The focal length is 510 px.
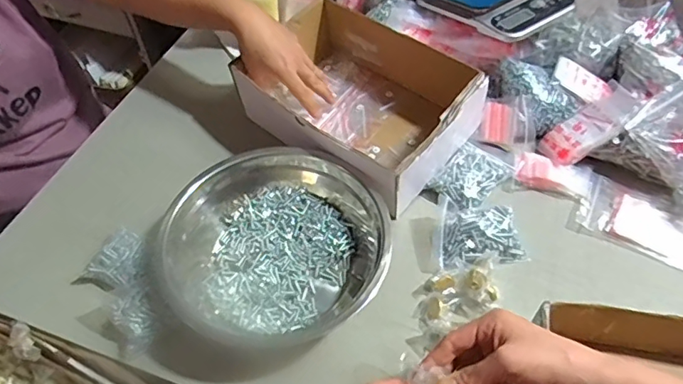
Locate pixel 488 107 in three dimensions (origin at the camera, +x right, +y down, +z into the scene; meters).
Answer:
(0.201, -0.116, 0.701)

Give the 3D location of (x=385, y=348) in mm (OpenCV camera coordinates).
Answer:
(47, 166, 546)

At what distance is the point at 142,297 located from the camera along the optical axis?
0.55m

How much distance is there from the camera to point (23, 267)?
24.14 inches

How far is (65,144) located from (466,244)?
680 millimetres

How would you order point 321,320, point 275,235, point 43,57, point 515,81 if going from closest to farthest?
point 321,320 → point 275,235 → point 515,81 → point 43,57

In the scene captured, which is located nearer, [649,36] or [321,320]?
[321,320]

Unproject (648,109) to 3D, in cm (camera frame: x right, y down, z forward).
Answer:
(38.4, -10.3, 64.0)

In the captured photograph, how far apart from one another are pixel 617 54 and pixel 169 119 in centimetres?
64.4

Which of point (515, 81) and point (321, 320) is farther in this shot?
point (515, 81)

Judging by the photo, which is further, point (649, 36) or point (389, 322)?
point (649, 36)

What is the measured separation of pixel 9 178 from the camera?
851 millimetres

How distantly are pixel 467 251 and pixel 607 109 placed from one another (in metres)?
0.28

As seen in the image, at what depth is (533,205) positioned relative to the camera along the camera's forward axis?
0.65m

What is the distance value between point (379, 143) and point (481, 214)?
0.18 metres

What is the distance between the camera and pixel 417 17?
2.479 feet

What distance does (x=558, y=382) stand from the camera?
0.40 metres

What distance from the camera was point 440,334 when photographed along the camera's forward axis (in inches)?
21.49

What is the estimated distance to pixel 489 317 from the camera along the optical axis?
44.9cm

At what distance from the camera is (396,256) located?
62.2 cm

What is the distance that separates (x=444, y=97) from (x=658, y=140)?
26.6 centimetres

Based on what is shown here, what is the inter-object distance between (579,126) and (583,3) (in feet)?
0.60

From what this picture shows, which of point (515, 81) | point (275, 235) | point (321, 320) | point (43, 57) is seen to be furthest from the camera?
point (43, 57)
